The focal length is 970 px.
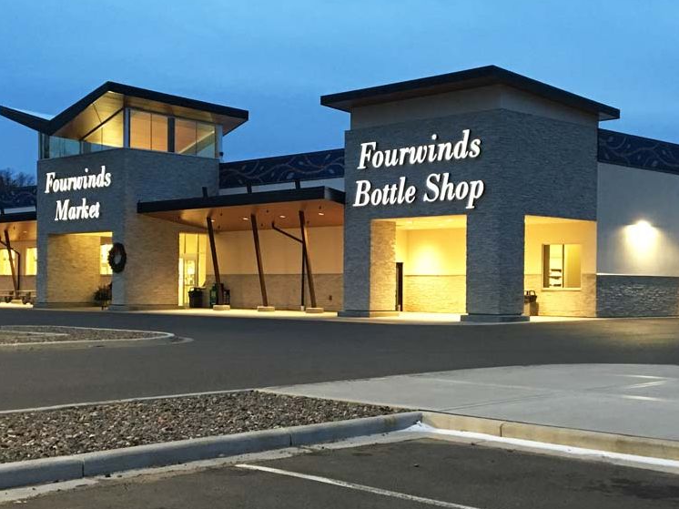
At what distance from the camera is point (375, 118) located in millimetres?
36670

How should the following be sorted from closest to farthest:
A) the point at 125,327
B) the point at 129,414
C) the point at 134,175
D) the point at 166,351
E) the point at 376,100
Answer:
the point at 129,414 → the point at 166,351 → the point at 125,327 → the point at 376,100 → the point at 134,175

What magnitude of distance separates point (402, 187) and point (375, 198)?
4.40ft

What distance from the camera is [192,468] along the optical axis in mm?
8399

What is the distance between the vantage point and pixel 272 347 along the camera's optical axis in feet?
69.3

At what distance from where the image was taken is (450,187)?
34147 millimetres

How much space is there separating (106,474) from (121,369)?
8.40 meters

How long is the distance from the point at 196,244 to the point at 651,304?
22123 millimetres

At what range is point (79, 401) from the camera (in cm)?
1222

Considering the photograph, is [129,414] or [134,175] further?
[134,175]

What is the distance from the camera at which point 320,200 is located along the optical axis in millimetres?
35447

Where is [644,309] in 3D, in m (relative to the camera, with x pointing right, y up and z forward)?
(11.96, -2.14, 37.88)

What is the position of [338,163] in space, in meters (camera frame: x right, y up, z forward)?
(-0.06, 4.00, 42.40)

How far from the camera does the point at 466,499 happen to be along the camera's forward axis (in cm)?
722

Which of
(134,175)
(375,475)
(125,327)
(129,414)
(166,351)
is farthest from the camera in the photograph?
(134,175)

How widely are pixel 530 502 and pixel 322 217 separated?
109 ft

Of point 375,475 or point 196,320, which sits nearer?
point 375,475

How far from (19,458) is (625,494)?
489 centimetres

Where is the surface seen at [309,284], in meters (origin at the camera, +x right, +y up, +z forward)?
(-1.30, -1.28, 41.26)

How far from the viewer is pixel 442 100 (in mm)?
34644

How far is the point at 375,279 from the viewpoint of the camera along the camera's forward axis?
36393mm

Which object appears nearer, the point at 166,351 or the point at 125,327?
the point at 166,351

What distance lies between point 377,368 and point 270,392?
4.30 meters
